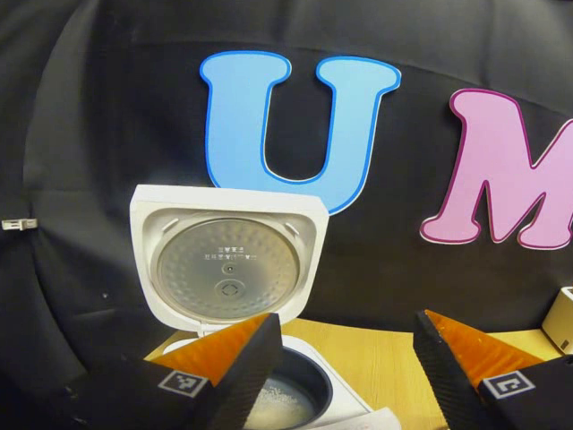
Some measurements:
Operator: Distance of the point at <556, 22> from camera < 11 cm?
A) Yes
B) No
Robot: B
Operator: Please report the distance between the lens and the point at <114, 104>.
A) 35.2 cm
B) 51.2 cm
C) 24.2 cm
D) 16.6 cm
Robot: B
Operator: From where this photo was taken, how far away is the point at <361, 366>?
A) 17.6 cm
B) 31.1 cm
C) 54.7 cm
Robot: C
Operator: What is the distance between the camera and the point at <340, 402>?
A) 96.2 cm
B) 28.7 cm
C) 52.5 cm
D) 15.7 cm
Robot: B
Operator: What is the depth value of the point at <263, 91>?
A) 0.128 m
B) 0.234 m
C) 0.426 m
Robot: C
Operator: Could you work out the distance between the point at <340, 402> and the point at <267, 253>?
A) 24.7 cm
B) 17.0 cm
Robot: A
